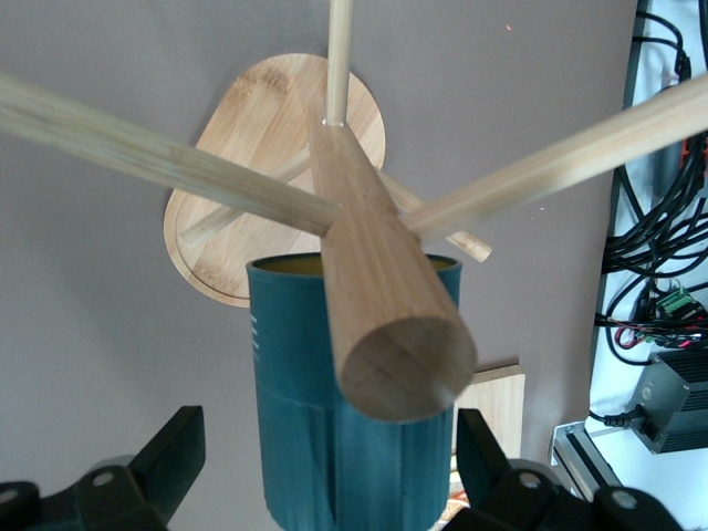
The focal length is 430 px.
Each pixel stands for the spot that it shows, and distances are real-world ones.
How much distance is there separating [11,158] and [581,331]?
21.43 inches

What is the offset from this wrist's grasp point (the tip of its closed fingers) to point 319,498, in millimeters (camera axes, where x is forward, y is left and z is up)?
(-41, 1, -4)

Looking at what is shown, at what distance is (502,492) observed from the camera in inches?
3.96

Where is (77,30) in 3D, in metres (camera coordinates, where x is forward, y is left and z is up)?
(0.279, 0.183, 0.157)

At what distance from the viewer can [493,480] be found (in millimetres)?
114

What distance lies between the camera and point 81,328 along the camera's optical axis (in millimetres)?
384

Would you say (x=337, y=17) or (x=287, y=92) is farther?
(x=287, y=92)

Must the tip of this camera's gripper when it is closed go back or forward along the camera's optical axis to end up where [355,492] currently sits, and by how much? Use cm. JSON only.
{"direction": "back", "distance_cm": 4.6}

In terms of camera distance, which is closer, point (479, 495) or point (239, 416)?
point (479, 495)

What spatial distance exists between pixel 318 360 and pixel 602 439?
24.31 inches

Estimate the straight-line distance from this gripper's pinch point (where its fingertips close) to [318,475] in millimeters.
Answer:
44

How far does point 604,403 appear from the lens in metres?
0.547

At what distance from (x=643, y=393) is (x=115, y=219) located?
616mm

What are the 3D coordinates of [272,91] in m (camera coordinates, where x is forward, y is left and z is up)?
(0.303, 0.060, 0.127)

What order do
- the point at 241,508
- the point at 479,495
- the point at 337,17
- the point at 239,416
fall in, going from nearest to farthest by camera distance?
the point at 479,495 → the point at 337,17 → the point at 239,416 → the point at 241,508

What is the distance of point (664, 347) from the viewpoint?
1.701 feet

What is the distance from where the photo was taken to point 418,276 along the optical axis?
76mm

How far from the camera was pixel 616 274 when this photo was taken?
0.453m

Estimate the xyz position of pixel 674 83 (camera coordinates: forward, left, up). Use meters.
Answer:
(0.358, -0.266, 0.157)

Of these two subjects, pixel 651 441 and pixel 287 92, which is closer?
pixel 287 92

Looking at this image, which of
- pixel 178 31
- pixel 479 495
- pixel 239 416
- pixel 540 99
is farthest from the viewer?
pixel 239 416

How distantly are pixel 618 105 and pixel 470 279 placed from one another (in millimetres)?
192

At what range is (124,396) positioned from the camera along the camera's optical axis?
16.83 inches

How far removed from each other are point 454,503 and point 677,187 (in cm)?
45.3

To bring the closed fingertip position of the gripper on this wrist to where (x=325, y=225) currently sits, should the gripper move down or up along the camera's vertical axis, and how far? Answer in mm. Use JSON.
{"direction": "up", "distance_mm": 73}

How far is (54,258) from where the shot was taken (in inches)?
13.78

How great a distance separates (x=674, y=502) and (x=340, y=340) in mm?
892
